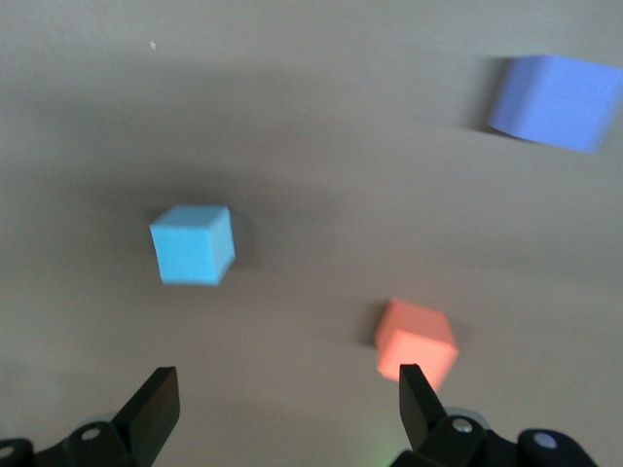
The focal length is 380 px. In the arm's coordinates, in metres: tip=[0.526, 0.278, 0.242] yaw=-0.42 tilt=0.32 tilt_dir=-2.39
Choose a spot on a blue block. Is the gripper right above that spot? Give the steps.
Blue block: pixel (559, 101)
Where the gripper would land: (331, 198)
Gap right in the picture: about 0.174 m
Gap up in the picture: about 0.100 m
Picture right, in the arm's axes = (cos(yaw), sin(yaw)) = (cos(-0.42), sin(-0.42)) = (0.913, -0.408)
Picture up, in the arm's axes = (-sin(yaw), cos(yaw)) = (0.408, 0.913)
Move = gap right * picture right + gap up * picture up = 0.174 * (0.913, -0.408) + 0.100 * (0.408, 0.913) = (0.200, 0.020) m
Goal = tip + move = (0.526, 0.278) + (0.200, 0.020) = (0.726, 0.298) m
Distance to move = sqrt(0.200^2 + 0.020^2) = 0.201 m
Lined up (within 0.02 m)? 0.201 >= 0.02, so no
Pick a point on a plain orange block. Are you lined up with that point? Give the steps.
Plain orange block: pixel (414, 335)
Where the gripper would land: (331, 198)
Gap right in the picture: about 0.091 m
Gap up in the picture: about -0.129 m
Picture right, in the arm's axes = (cos(yaw), sin(yaw)) = (cos(-0.42), sin(-0.42)) = (0.913, -0.408)
Picture up, in the arm's axes = (-sin(yaw), cos(yaw)) = (0.408, 0.913)
Move = gap right * picture right + gap up * picture up = 0.091 * (0.913, -0.408) + (-0.129) * (0.408, 0.913) = (0.030, -0.155) m
Goal = tip + move = (0.526, 0.278) + (0.030, -0.155) = (0.556, 0.123) m
Distance to move = sqrt(0.030^2 + (-0.155)^2) = 0.158 m
Lined up (within 0.02 m)? 0.158 >= 0.02, so no
